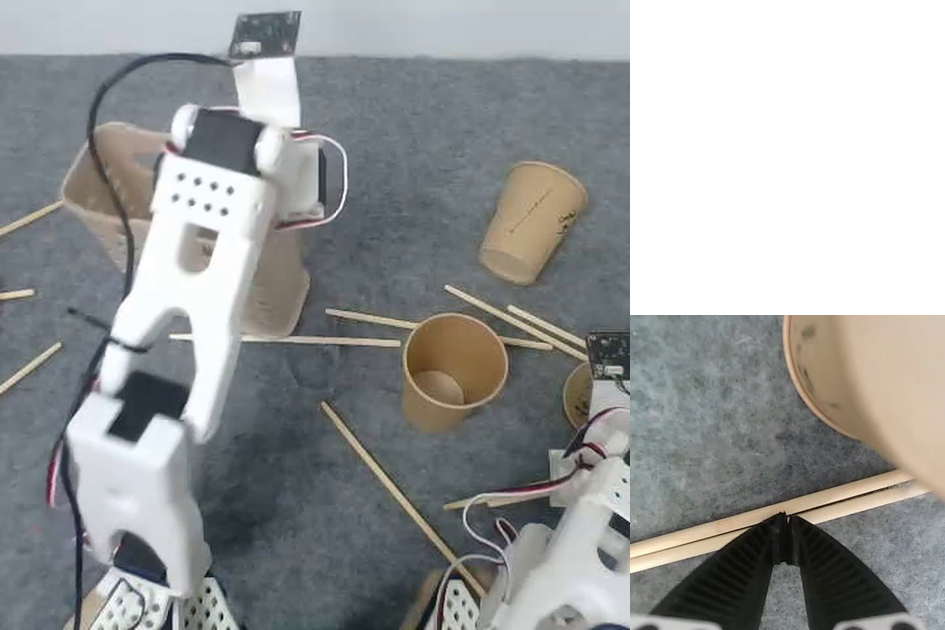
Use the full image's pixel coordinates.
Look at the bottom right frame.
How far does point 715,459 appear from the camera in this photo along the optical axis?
0.131 meters

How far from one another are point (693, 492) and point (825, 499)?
0.055 metres

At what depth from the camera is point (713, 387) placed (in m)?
0.120

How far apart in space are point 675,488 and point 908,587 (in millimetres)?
114

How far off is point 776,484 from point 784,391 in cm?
3.7

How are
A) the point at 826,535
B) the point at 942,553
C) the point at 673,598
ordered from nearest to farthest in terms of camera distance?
1. the point at 673,598
2. the point at 826,535
3. the point at 942,553

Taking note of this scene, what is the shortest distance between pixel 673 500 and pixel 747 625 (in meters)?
0.066

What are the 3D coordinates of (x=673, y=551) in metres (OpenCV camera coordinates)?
(-0.048, 0.033, 0.138)

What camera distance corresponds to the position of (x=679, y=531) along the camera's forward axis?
0.138 m

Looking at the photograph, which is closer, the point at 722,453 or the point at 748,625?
the point at 748,625

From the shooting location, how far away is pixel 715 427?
0.409 feet

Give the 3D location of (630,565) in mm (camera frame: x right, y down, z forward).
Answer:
(-67, 40, 140)

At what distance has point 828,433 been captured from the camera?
127mm

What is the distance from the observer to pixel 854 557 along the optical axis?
0.334ft

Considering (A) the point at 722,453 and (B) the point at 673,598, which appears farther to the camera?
(A) the point at 722,453

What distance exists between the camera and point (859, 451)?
0.425 feet

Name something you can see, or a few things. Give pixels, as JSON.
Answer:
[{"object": "paper cup", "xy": [915, 388]}]

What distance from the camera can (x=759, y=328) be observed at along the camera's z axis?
115 mm
